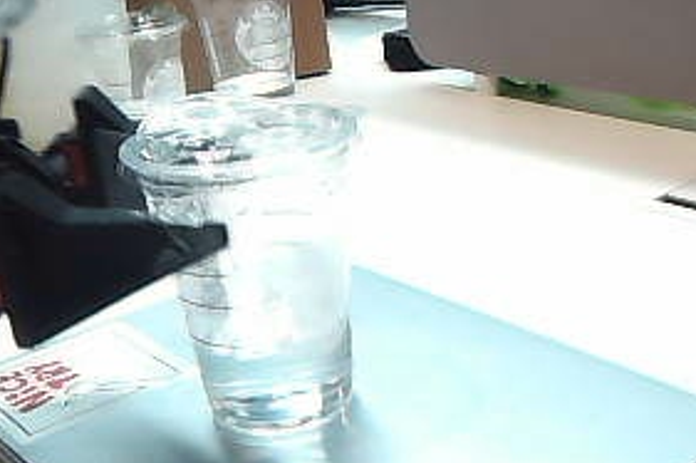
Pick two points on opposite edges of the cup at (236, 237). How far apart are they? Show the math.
Physical size ≈ 13.9 cm
Endpoints: (233, 431), (239, 100)
Apparent size = sqrt((239 - 233)^2 + (431 - 100)^2) = 331 px
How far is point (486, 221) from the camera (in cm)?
72.3
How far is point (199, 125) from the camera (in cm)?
45.8
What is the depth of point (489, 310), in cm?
60.6
